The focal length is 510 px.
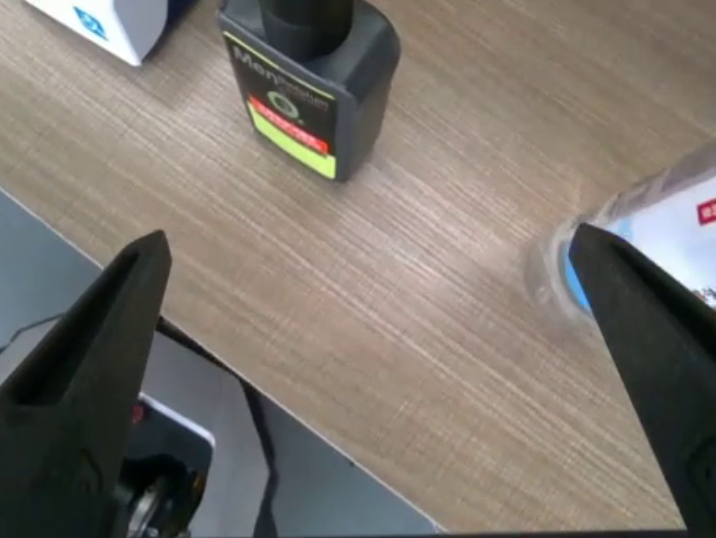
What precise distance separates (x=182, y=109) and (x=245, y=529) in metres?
0.67

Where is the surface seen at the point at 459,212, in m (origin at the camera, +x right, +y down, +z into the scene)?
(0.058, -0.032, 0.300)

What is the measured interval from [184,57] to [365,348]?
0.20 m

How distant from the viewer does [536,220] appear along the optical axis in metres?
0.30

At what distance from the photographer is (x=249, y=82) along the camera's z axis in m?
0.21

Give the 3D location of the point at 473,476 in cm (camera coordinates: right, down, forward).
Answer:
(6.1, 11.0, 27.4)

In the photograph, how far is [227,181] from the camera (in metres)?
0.29

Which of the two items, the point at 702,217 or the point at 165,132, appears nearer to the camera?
the point at 702,217

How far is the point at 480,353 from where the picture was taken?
0.938ft

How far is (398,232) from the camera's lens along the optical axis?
294mm

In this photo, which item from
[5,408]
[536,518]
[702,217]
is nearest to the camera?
[5,408]

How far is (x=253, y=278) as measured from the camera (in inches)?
11.12

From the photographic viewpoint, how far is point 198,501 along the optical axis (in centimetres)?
77.0

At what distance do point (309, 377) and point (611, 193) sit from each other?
20.6cm

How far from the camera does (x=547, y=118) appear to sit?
31.7 centimetres

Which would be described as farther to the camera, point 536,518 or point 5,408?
point 536,518

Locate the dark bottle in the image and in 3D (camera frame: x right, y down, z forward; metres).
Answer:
[304,77], at (-0.019, -0.068, 0.182)

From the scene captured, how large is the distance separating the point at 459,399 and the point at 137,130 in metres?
0.24
